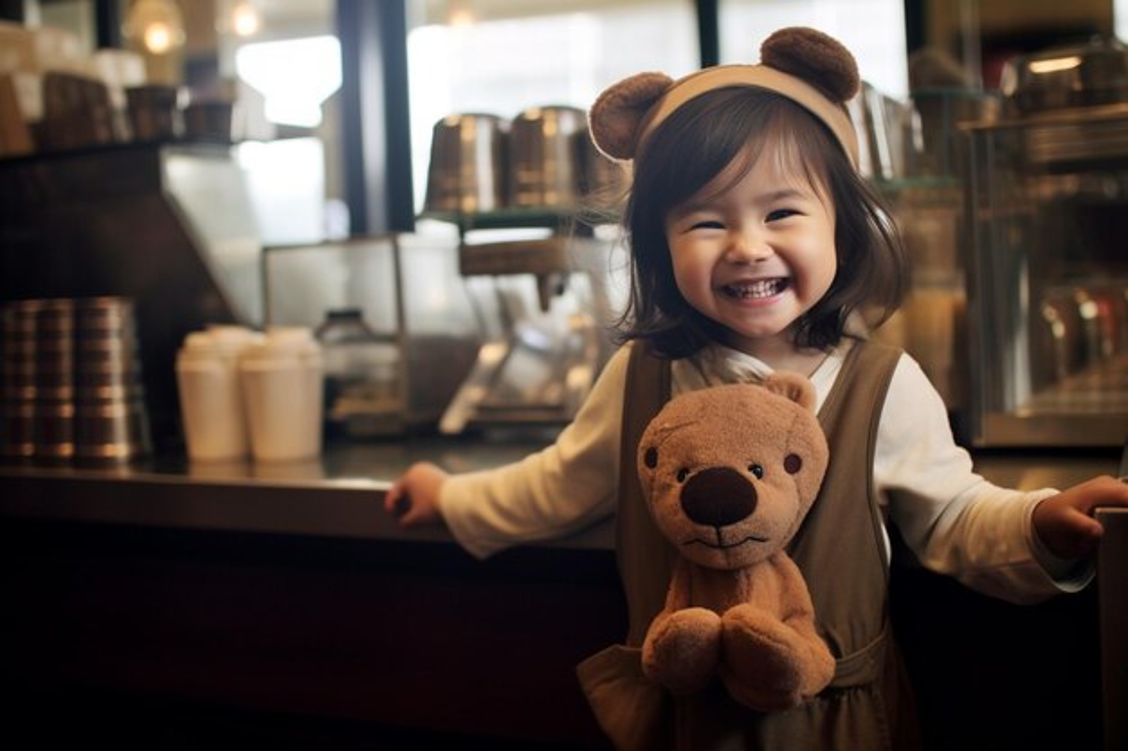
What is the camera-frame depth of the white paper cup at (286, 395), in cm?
177.6
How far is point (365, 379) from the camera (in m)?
1.977
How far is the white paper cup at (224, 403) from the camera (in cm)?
180.7
